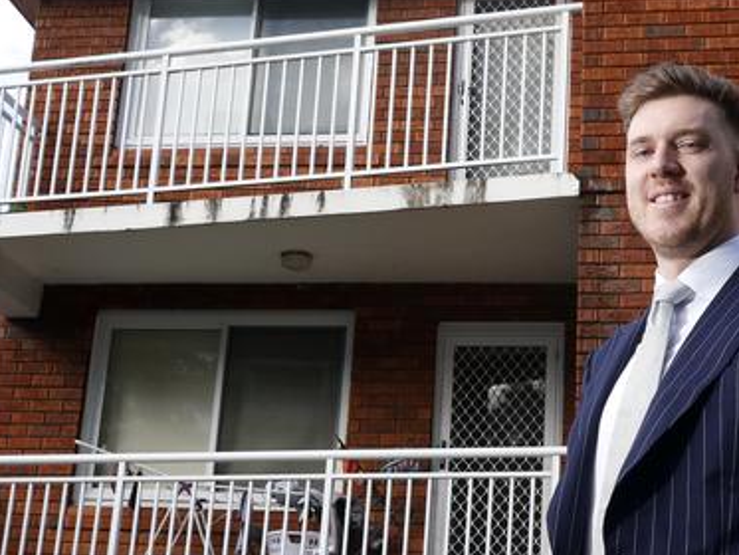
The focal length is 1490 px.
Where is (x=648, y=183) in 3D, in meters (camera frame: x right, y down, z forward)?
(0.43, -0.14, 2.27)

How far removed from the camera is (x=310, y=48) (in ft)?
37.7

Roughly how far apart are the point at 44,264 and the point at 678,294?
892cm

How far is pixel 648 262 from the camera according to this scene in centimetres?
824

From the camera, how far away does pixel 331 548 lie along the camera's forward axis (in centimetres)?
861

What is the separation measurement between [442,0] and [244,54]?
5.20 feet

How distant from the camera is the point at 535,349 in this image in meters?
10.3

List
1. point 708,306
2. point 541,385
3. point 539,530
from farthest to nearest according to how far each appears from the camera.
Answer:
point 541,385 > point 539,530 > point 708,306

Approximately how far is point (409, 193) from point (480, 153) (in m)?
1.65

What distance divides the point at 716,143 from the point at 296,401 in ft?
28.0

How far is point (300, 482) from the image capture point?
396 inches

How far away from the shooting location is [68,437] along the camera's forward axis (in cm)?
1082

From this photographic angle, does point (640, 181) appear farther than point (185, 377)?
No

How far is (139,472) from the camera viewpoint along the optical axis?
34.3ft

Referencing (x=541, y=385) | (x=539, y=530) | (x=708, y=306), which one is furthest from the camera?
(x=541, y=385)

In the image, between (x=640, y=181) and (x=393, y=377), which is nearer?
(x=640, y=181)

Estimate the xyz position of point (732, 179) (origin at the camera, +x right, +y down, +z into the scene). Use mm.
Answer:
(560, -152, 2277)

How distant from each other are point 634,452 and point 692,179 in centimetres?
44

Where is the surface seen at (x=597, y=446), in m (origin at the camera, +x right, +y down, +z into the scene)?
(0.35, 0.26, 2.29)

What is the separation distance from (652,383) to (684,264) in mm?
210

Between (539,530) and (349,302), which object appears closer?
(539,530)

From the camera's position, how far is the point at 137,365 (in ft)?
36.3

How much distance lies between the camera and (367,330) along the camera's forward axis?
1057 cm
